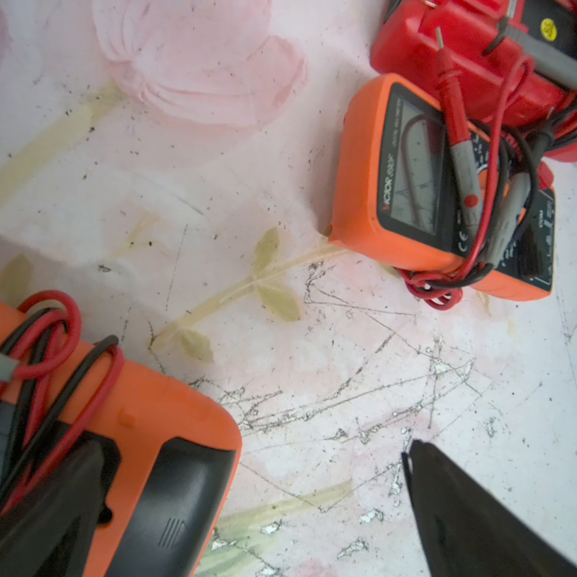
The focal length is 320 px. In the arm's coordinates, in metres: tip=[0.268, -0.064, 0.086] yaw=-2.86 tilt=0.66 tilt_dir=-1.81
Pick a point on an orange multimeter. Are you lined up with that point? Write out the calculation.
Orange multimeter: at (398, 221)
Where the gripper would land, going straight down: (229, 430)
Offset right in the picture ≈ 0.080 m
Offset up in the picture ≈ 0.081 m
Picture right, in the arm's axes = (cos(yaw), sin(yaw)) = (cos(-2.86), sin(-2.86)) = (-0.961, -0.278)
Picture up, in the arm's axes = (-sin(yaw), cos(yaw)) = (0.278, -0.961)
Move = offset right × picture right + offset up × picture up = 0.080 × (-0.961, -0.278) + 0.081 × (0.278, -0.961) = (-0.054, -0.100) m
Goal = tip + move = (0.268, -0.064) + (-0.054, -0.100) = (0.214, -0.164) m
Distance to move = √((-0.054)² + (-0.100)²) = 0.114 m
Lined up (within 0.02 m)? 0.114 ≥ 0.02, so no
